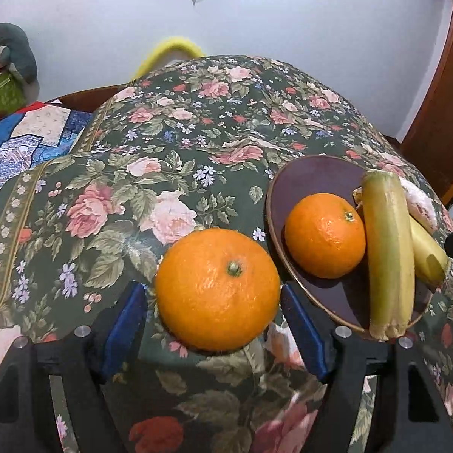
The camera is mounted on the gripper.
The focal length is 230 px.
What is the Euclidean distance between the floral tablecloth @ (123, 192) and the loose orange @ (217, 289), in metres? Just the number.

0.124

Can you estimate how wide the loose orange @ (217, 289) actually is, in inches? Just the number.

2.4

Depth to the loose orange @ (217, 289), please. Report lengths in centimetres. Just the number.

9.5

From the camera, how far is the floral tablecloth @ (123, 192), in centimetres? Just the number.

17.8

